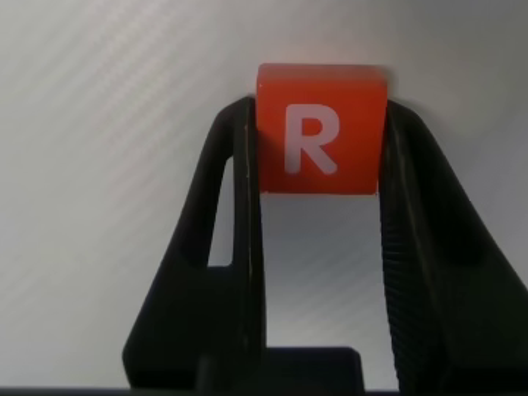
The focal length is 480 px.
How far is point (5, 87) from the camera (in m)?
0.121
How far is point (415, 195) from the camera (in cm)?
8.8
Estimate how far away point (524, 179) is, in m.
0.130
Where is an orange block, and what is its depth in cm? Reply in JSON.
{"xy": [319, 100], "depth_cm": 10.6}
